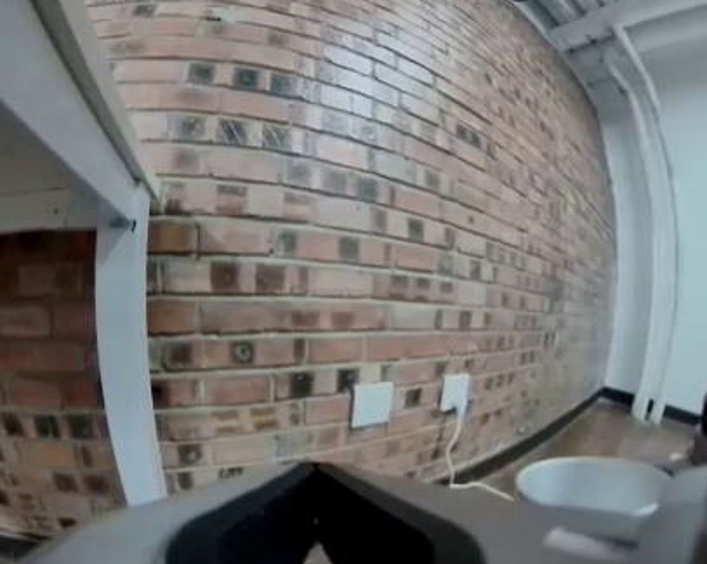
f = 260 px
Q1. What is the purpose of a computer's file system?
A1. A file system organizes how data is stored on and retrieved from a storage device.

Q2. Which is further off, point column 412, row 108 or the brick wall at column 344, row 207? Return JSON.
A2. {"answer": "point column 412, row 108"}

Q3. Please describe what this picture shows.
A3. The picture shows a wide-angle view of a reddish brick wall with a white frame on the left, white wall plates with a cable, a round white container at the lower right, and dark gripper fingers at the bottom edge.

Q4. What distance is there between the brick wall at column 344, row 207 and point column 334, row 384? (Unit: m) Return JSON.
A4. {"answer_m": 0.310}

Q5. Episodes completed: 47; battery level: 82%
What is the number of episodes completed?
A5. The number of episodes completed is 47.

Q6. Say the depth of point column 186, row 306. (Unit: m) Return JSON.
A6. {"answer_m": 0.323}

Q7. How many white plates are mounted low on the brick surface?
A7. There are two white plates mounted low on the brick surface.

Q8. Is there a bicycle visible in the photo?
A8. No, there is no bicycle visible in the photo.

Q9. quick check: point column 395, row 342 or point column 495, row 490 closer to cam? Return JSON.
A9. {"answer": "point column 395, row 342"}

